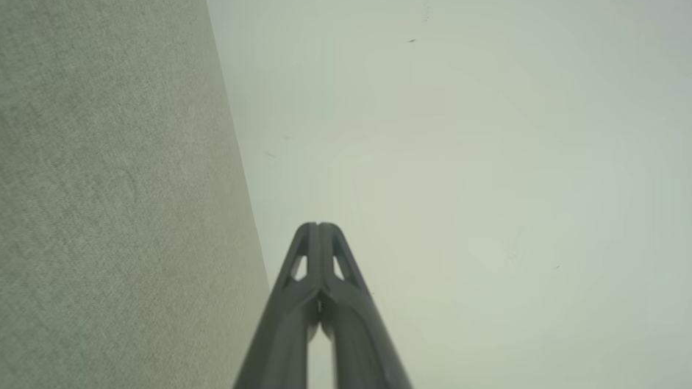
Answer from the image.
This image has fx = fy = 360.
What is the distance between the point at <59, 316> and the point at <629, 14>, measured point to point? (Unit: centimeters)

67.0 centimeters

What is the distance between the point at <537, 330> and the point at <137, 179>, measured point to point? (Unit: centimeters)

79.4 centimeters

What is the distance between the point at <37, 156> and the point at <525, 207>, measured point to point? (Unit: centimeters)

65.0 centimeters

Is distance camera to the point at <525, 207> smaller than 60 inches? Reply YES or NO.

YES

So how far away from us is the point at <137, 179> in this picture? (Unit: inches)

8.1 inches

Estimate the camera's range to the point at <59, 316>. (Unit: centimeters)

14.3 centimeters

